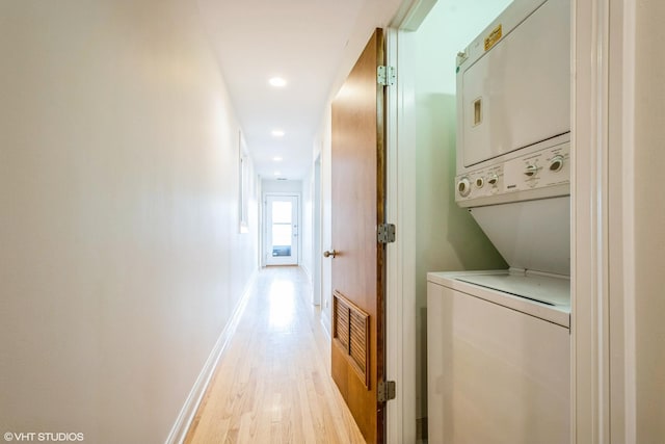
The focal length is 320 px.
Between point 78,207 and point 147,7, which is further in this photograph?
point 147,7

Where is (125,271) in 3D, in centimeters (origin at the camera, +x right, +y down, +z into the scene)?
(-69, 17, 106)

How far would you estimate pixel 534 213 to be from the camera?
114cm

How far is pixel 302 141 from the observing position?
506cm

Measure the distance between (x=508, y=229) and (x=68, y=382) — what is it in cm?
151

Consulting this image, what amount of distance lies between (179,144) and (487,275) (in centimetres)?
164

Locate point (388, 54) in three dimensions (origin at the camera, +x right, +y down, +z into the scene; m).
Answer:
(0.27, -0.83, 1.57)

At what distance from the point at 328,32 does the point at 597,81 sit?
2043 mm

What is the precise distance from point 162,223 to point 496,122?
4.76 ft

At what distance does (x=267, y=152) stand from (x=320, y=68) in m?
3.27

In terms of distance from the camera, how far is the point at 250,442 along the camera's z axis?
5.30 ft

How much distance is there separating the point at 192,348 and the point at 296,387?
0.76 metres

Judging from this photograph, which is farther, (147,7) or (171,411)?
(171,411)

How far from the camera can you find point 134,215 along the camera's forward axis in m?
1.13

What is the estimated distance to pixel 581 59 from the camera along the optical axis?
1.99 feet

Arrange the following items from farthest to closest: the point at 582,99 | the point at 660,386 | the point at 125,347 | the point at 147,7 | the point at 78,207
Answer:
the point at 147,7
the point at 125,347
the point at 78,207
the point at 582,99
the point at 660,386

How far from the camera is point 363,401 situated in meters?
1.68

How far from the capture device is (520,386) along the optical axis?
92 centimetres

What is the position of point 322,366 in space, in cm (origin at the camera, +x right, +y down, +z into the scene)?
(-8, 115, 253)

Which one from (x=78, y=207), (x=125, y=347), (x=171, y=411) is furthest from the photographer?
(x=171, y=411)

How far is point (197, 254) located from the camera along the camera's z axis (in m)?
2.04

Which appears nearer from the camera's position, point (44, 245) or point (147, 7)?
point (44, 245)

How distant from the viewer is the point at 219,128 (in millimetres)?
2779
